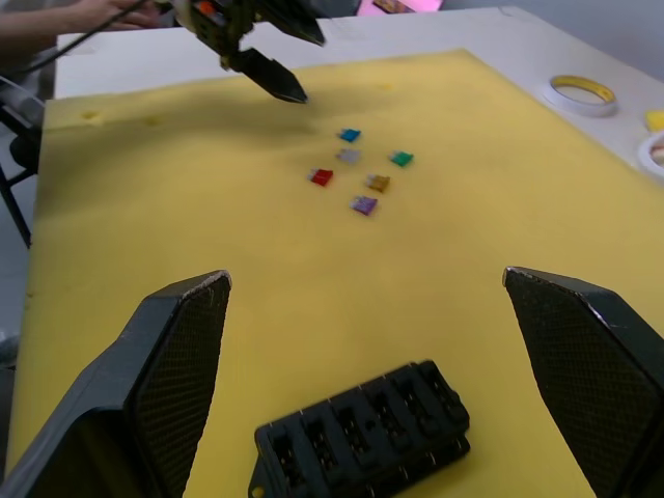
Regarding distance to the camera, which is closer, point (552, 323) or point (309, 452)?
point (552, 323)

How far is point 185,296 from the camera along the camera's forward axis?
76 mm

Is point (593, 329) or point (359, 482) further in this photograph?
point (359, 482)

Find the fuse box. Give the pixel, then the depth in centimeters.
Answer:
[363, 436], 17.3 centimeters

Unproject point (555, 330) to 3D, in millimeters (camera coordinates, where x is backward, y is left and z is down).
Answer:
(-82, -45, 16)

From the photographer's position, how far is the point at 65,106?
0.404 metres

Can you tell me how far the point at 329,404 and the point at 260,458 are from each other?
36mm

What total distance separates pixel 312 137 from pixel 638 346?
13.93 inches

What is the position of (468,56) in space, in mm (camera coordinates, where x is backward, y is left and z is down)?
(-559, -189, -264)

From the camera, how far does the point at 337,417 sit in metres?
0.179

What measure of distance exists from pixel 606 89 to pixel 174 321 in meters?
0.644

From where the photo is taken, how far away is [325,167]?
359 mm

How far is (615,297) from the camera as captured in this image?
0.241 ft

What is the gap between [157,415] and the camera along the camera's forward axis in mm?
62

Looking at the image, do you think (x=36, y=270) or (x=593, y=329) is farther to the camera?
(x=36, y=270)

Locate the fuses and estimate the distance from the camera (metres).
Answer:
(381,184), 0.342 metres

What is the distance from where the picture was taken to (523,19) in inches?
29.24

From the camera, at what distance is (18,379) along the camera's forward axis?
0.703 feet

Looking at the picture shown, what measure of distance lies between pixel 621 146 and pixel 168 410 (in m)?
0.535
